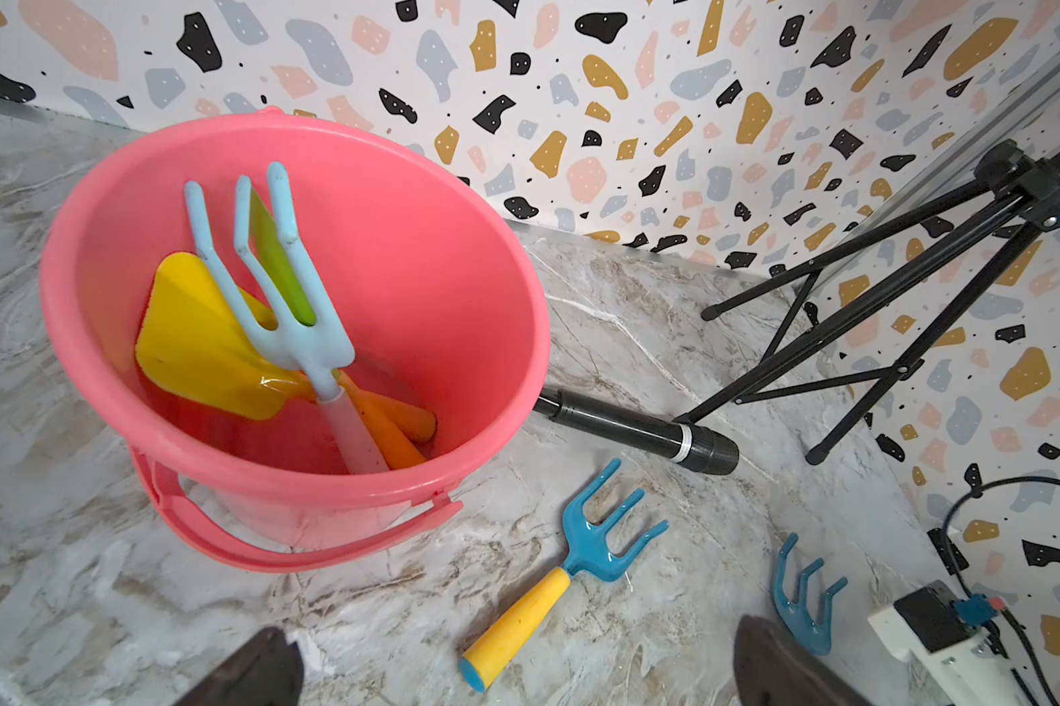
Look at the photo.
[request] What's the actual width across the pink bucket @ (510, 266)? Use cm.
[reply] around 20.3 cm
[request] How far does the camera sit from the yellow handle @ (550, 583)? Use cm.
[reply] around 34.7 cm
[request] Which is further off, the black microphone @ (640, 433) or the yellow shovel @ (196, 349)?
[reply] the black microphone
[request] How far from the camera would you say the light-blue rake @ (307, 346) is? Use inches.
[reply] around 9.8 in
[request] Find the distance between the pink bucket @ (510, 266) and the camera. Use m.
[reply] around 0.263 m
